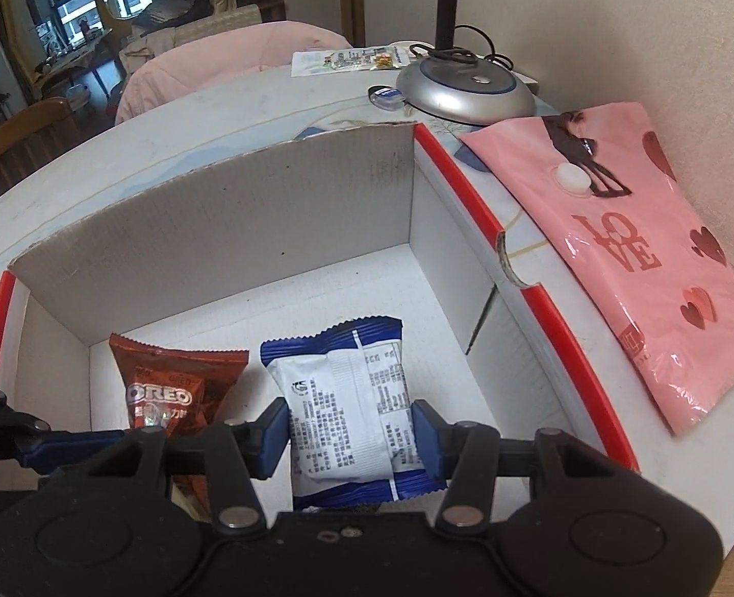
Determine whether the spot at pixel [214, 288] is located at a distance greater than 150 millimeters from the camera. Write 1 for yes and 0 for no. 1
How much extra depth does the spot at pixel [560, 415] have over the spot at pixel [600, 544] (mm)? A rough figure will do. It's 97 millimeters farther away.
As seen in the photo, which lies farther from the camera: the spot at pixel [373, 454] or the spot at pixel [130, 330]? The farther one is the spot at pixel [130, 330].
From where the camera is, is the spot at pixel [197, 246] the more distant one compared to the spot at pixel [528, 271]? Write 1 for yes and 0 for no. 0
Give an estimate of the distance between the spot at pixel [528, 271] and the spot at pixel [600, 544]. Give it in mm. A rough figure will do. Straight line: 262 millimeters.
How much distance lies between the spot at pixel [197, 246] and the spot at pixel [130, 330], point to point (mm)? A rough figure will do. roughly 98 millimeters
